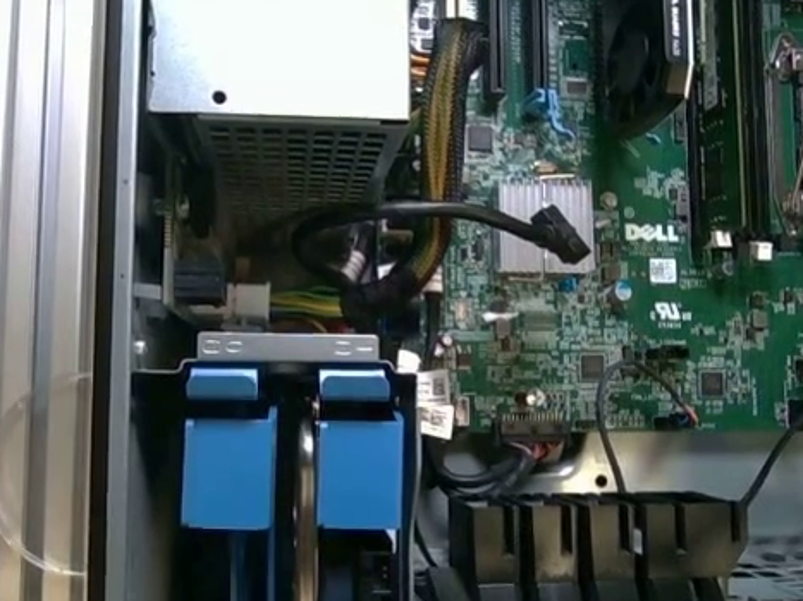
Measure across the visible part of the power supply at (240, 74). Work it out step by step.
Actual span ≈ 6.2 cm
Endpoints: (148, 74), (408, 74)
Span in pixels = 408 − 148 = 260 px
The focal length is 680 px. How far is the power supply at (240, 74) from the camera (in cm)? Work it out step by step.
Depth = focal length × actual span / span in pixels = 680 × 6.2 / 260 = 16.2 cm
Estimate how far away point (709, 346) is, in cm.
31.9
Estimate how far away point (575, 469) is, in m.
0.325
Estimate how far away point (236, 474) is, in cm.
16.3
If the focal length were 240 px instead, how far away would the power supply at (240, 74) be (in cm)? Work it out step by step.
Depth = focal length × actual span / span in pixels = 240 × 6.2 / 260 = 5.7 cm
